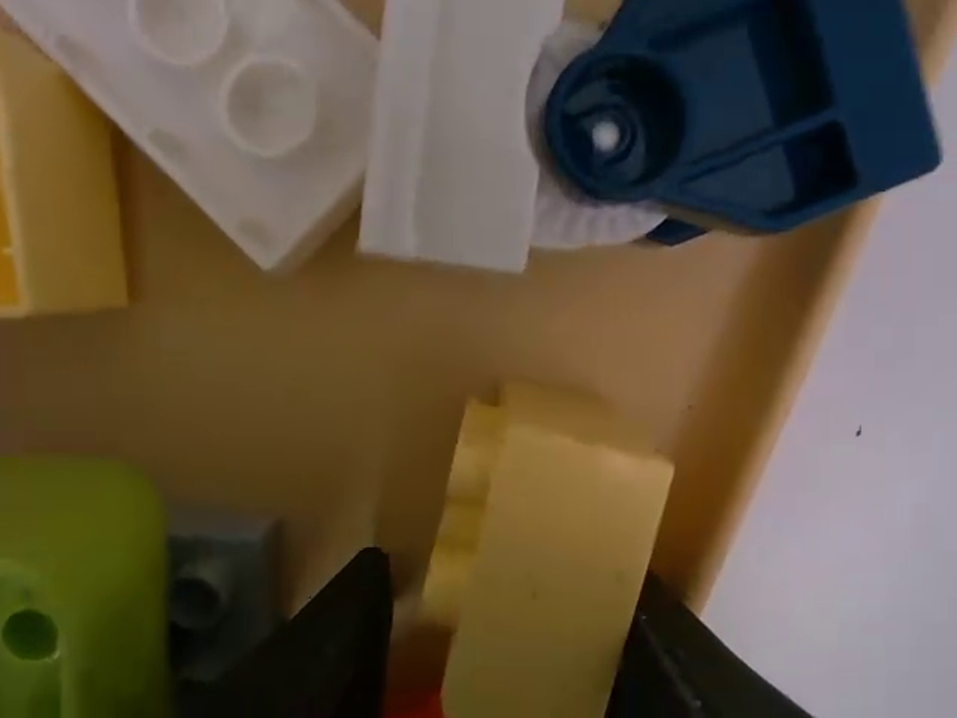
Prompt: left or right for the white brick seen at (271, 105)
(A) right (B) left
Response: B

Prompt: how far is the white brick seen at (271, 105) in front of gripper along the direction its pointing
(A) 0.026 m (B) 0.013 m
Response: B

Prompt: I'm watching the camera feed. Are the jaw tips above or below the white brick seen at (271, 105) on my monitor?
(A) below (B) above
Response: A

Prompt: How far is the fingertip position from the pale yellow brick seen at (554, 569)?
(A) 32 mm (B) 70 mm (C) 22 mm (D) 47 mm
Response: A

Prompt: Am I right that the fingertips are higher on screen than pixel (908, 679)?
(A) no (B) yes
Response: B

